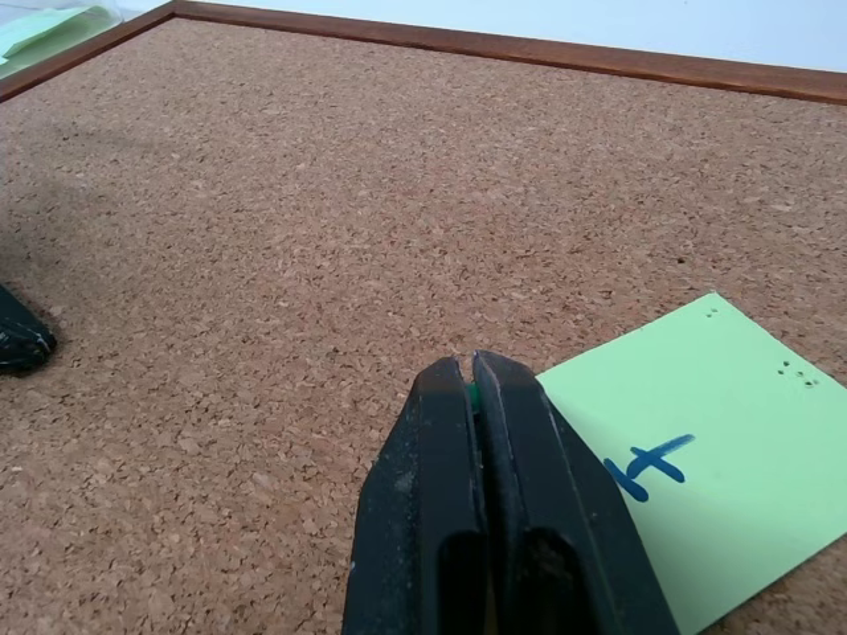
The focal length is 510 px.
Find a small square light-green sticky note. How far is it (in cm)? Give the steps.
Pixel: (743, 502)
Opposite edges: (655, 320), (795, 566)
Apparent span = √((795 − 655)² + (566 − 320)²) = 283 px
Actual span ≈ 5.2 cm
Distance from the camera = focal length × actual span / apparent span = 510 × 5.2 / 283 = 9.4 cm
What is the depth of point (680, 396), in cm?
10.2
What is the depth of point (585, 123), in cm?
17.3
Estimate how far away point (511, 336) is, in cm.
11.7
